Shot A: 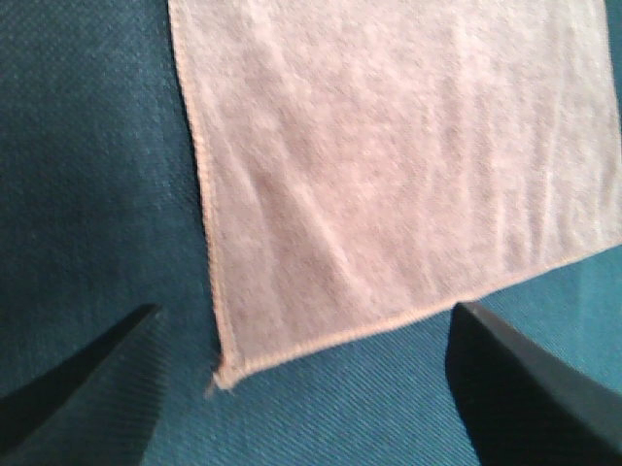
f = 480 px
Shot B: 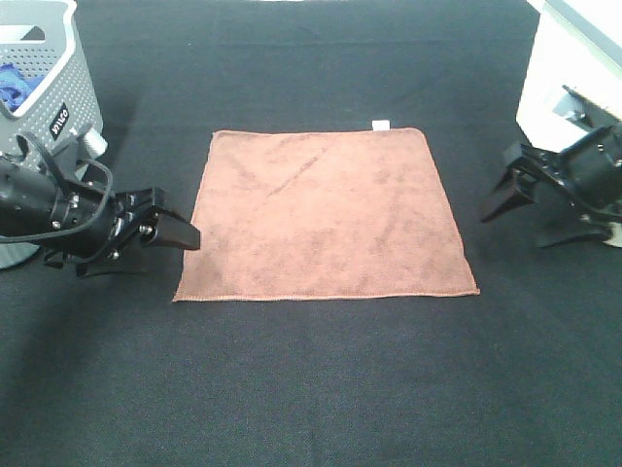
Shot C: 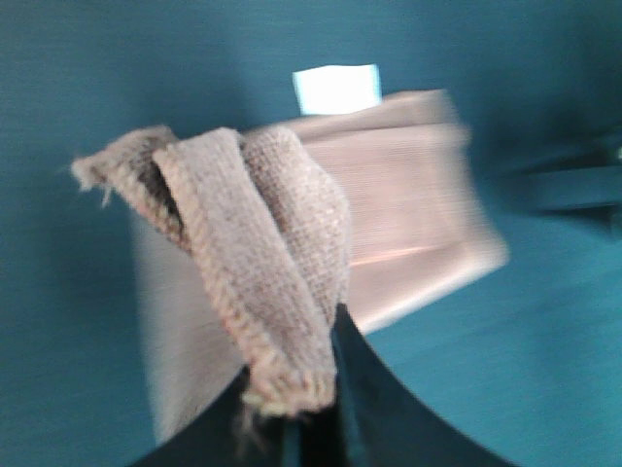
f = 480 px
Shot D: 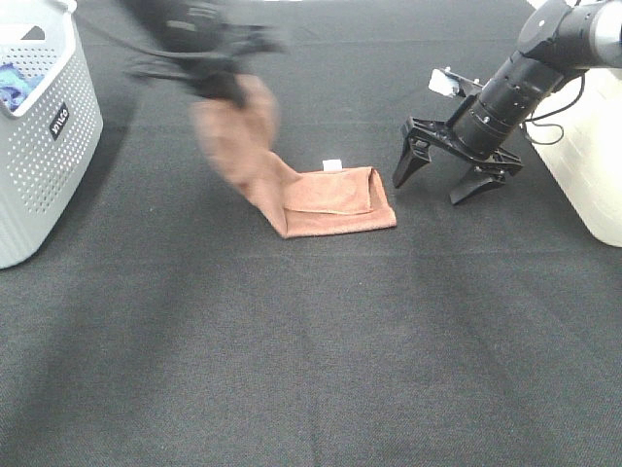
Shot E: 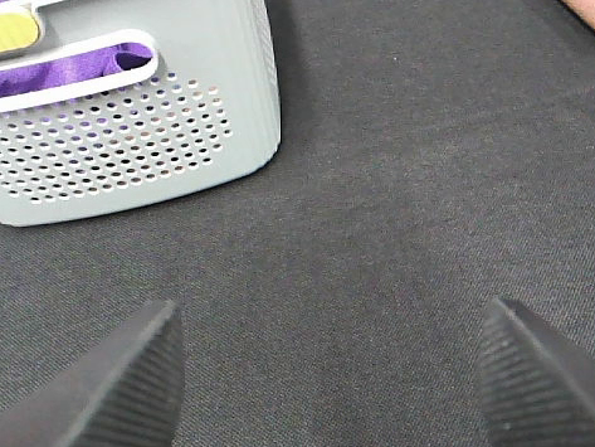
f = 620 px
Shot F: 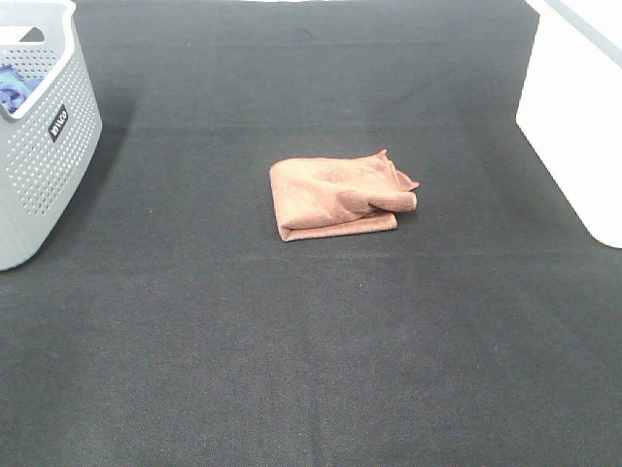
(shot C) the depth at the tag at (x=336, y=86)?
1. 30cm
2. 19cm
1.
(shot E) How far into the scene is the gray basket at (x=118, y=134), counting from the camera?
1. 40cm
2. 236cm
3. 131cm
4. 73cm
1.
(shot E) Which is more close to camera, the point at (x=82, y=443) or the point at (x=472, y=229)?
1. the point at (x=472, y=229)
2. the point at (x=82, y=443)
2.
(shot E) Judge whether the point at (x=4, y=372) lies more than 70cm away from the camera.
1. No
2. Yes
1.
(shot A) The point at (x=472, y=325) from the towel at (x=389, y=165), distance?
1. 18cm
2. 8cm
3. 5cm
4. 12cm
4.
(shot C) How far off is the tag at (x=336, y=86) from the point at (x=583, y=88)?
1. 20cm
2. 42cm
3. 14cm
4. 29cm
1.
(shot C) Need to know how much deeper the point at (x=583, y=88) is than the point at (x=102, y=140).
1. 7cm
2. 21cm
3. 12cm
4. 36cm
3.
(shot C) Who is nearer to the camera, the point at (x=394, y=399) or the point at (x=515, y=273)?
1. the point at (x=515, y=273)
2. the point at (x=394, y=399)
2.
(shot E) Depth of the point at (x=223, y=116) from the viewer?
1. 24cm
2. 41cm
2.
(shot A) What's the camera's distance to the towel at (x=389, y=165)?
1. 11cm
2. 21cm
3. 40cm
2.
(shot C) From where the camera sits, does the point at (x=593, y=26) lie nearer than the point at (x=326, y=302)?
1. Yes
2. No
2.
